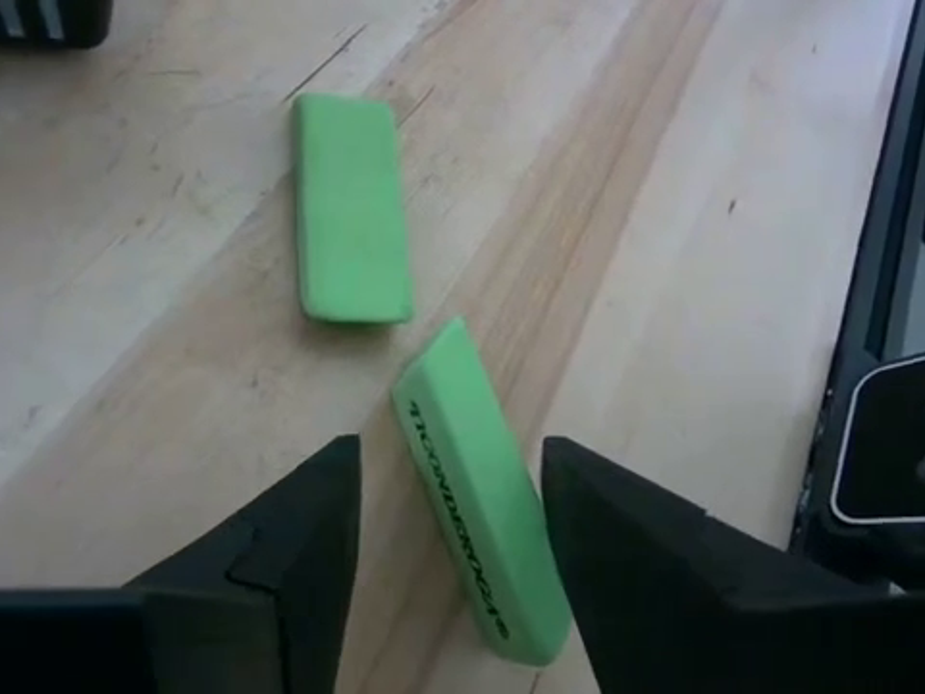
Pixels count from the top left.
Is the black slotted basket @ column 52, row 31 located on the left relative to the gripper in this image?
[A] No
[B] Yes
[B] Yes
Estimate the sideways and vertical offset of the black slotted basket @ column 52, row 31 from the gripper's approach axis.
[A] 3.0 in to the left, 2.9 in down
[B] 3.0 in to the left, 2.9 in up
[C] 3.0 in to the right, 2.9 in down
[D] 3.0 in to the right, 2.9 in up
[B] 3.0 in to the left, 2.9 in up
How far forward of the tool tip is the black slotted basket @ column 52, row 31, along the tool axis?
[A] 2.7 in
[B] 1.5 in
[B] 1.5 in
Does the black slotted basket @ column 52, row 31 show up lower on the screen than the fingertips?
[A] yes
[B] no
[B] no
